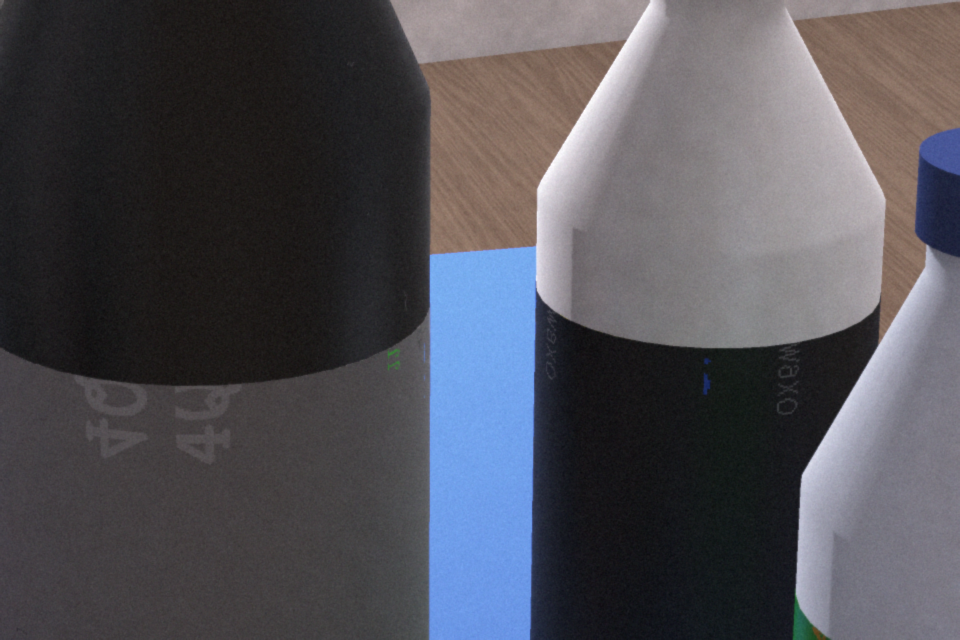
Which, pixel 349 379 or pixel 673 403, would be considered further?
pixel 673 403

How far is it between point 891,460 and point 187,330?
0.111m

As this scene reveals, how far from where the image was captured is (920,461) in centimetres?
52.2

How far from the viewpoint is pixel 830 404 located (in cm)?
66.0

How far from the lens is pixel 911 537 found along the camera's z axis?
1.710 ft

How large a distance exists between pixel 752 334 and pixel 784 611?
60 mm

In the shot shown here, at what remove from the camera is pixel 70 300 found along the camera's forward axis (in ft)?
1.750

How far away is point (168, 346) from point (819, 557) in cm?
10.8

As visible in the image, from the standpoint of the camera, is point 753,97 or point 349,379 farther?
point 753,97

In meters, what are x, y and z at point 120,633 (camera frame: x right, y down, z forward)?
(-0.058, 0.051, 0.551)

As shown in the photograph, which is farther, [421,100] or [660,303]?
[660,303]

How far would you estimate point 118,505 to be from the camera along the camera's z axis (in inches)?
21.36

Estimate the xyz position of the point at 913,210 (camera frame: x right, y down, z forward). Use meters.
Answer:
(0.433, -0.109, 3.397)

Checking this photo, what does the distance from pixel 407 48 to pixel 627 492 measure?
0.140 meters

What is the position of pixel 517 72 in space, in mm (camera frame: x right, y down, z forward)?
(42, -279, 3836)

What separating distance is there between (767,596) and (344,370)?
0.154m

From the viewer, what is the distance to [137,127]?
0.522 meters

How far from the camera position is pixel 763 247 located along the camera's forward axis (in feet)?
2.102

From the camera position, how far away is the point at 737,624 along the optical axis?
66.8 cm

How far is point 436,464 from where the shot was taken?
0.887 meters

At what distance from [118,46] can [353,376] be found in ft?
0.215
